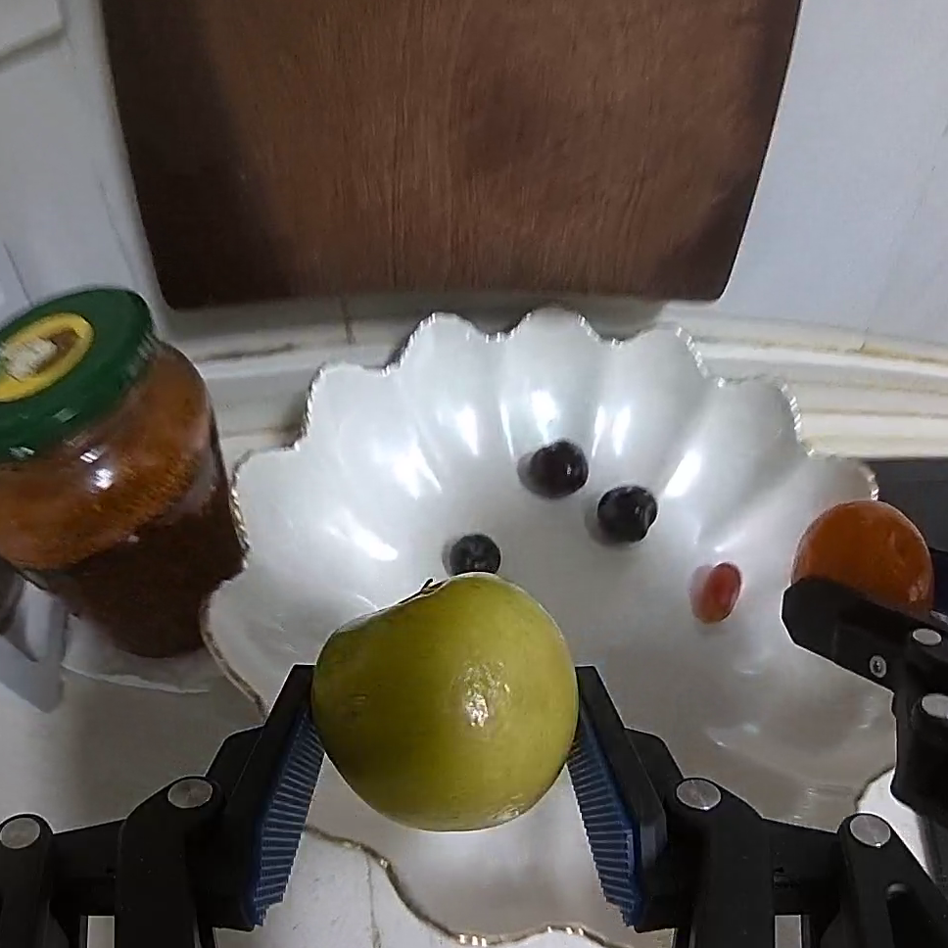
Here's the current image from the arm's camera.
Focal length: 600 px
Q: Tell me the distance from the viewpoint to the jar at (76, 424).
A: Approximately 14.9 cm
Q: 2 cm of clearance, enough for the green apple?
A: No
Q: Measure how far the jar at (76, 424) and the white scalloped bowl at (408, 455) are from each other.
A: Approximately 15.9 cm
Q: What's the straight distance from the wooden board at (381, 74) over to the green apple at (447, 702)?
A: Approximately 21.0 cm
